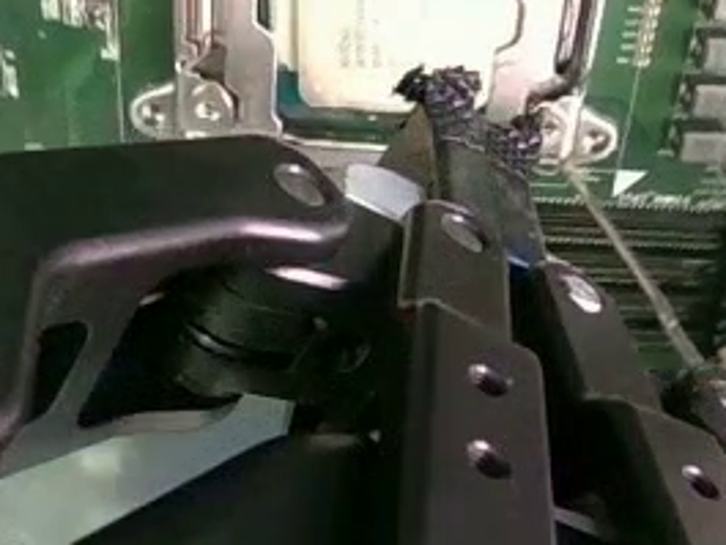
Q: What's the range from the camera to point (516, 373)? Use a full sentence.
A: Point (516, 373) appears at a camera distance of 4 inches.
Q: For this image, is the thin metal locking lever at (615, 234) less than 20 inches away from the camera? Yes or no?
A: Yes
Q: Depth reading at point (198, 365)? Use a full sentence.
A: The distance from the camera to point (198, 365) is 4 inches.
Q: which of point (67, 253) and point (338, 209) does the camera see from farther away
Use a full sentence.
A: Of point (67, 253) and point (338, 209), the one with the larger depth is point (338, 209).
